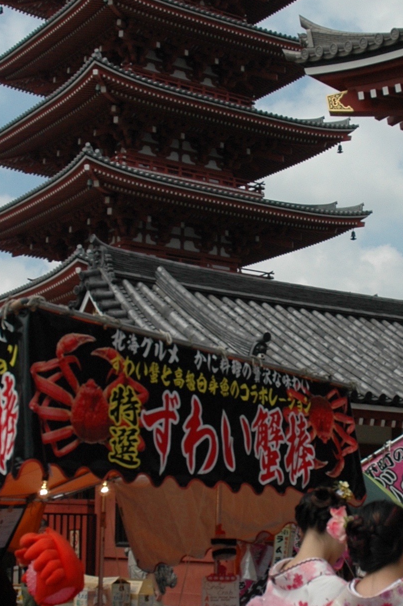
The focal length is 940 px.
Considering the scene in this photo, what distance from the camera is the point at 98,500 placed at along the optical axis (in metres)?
11.9

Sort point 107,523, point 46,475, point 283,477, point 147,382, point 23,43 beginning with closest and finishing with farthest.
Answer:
point 46,475
point 147,382
point 283,477
point 107,523
point 23,43

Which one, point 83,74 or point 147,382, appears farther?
point 83,74

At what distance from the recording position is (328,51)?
7.97 metres

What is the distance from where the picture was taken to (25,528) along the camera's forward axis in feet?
23.6

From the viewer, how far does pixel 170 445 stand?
188 inches

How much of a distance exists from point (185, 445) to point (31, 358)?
1181mm

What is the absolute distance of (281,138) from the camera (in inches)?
949

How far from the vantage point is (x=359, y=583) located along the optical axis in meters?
3.05

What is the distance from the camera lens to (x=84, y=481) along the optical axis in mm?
5432

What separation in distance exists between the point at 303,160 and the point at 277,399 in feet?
67.7

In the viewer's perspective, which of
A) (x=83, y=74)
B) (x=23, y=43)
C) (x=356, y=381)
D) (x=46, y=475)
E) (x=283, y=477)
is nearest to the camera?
(x=46, y=475)

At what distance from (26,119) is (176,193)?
4900mm

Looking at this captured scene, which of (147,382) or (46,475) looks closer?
(46,475)

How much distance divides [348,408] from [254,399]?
0.97 meters

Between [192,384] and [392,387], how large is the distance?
242 inches

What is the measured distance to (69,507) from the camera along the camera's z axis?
45.5ft

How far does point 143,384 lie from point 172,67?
20043 millimetres

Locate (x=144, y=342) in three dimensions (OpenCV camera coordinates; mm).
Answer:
(-278, 195, 4690)

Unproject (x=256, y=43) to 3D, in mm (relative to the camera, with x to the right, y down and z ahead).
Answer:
(1398, -6506, 23622)

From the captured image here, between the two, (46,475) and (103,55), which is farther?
(103,55)

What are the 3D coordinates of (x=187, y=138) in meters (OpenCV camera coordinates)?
(-0.32, -4.08, 23.42)

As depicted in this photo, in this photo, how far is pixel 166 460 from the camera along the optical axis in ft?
15.5
